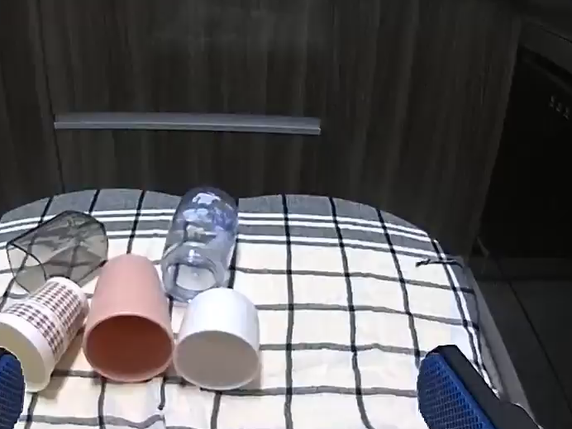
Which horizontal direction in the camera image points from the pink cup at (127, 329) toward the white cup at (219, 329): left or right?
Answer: right
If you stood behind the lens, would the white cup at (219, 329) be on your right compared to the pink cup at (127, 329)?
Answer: yes
